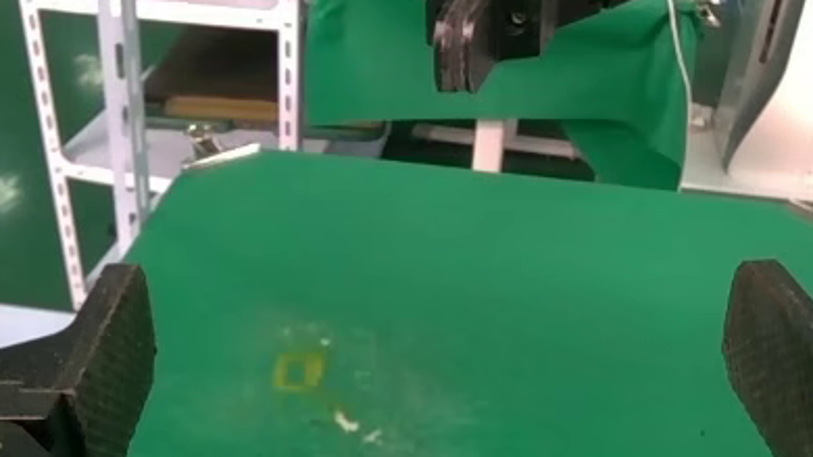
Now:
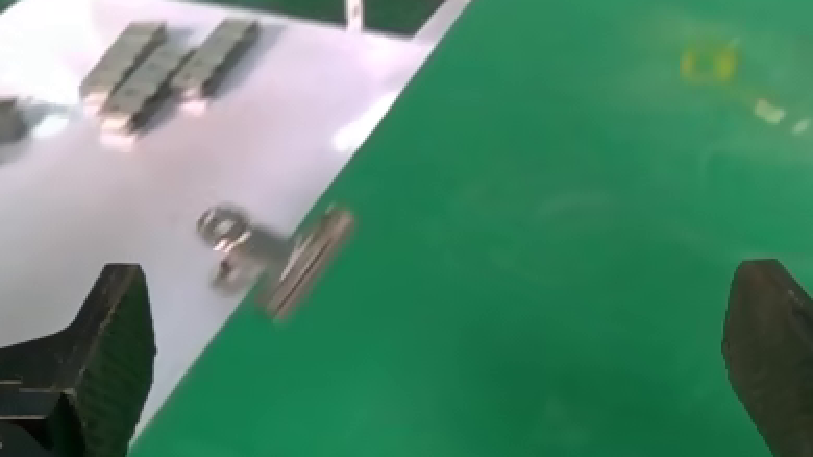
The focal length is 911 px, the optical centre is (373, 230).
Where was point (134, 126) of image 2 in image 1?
out of view
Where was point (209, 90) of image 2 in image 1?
out of view
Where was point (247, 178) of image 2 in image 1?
out of view
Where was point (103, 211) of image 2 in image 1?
out of view
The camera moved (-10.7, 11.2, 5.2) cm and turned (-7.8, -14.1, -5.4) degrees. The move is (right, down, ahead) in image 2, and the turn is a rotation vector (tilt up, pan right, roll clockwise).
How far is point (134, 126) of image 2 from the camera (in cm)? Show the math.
Same point in image 1: out of view, so can't triangulate
Depth ≈ 70.7 cm
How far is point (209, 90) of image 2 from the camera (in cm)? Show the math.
Same point in image 1: out of view, so can't triangulate
Depth ≈ 74.9 cm
